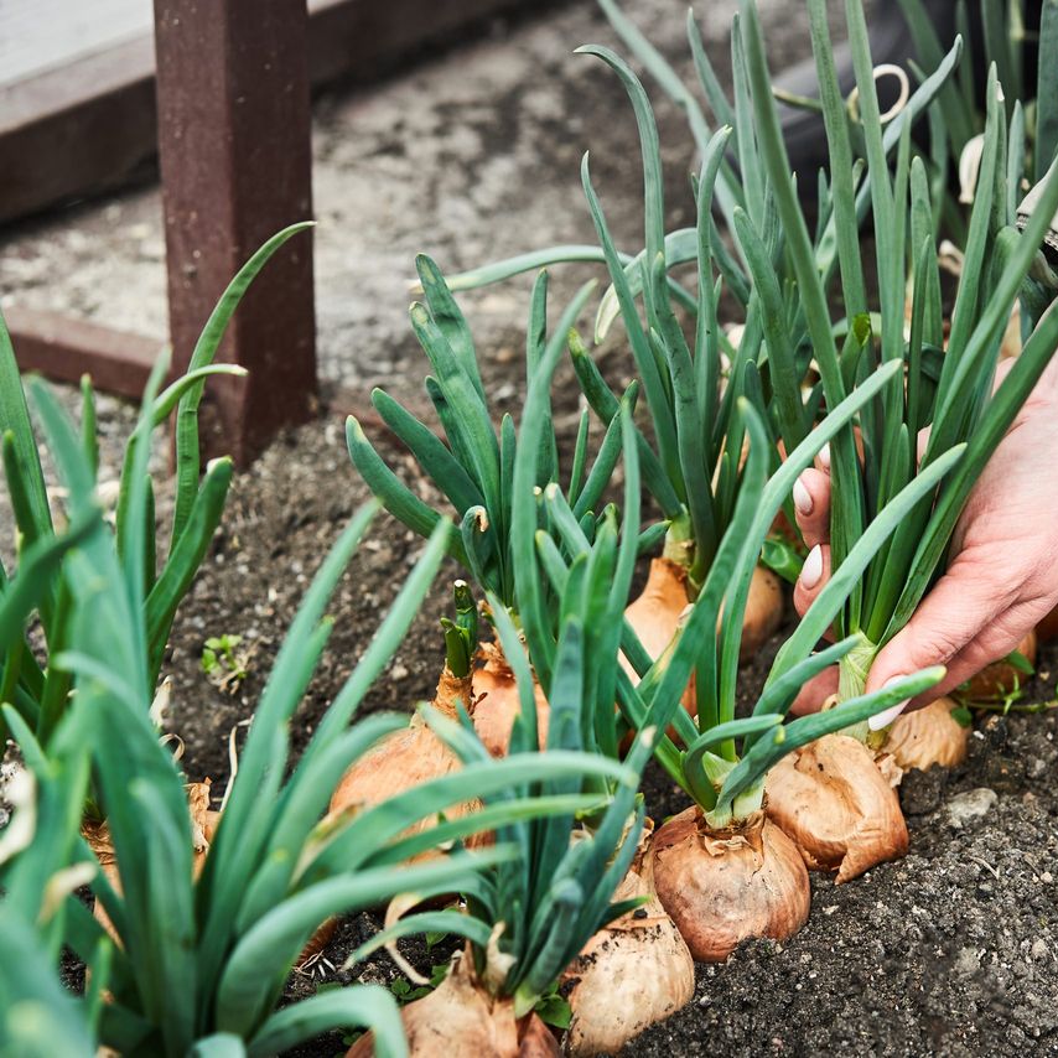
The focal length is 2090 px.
Camera-to-onion bulb located at (405,760) range?
A. 80.0 cm
B. 331.3 cm
C. 162.8 cm
D. 39.3 cm
Answer:
A. 80.0 cm
How far is the spot at (237,76) from me, looking through this camera?
A. 56.8 cm
B. 94.9 cm
Answer:
B. 94.9 cm
Is the camera more than 50 cm away from the spot at (222,720)?
A. Yes
B. No
Answer:
A. Yes
How far into the scene is the spot at (302,483), counting from the camera?
A. 27.4 cm
B. 104.2 cm
C. 53.5 cm
Answer:
B. 104.2 cm
